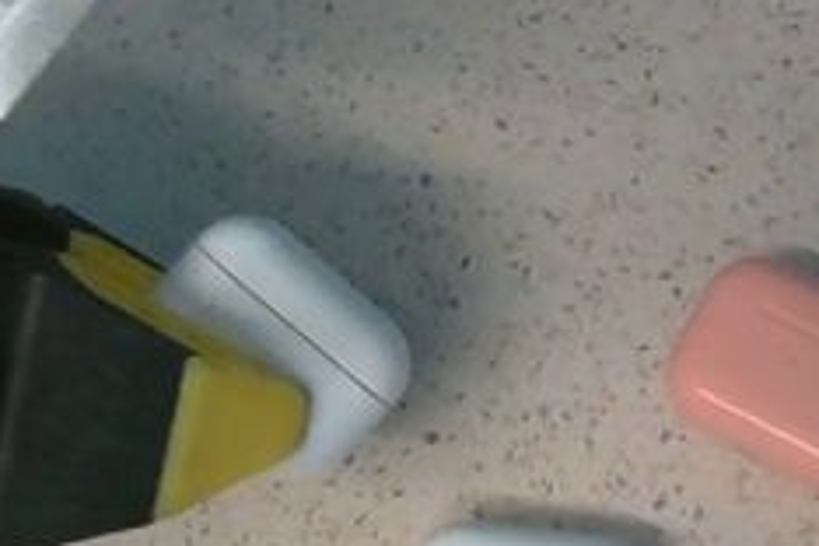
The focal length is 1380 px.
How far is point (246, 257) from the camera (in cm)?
31.9
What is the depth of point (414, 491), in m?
0.348
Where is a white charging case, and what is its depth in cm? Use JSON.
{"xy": [246, 278], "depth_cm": 31.6}
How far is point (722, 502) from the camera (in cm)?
32.7
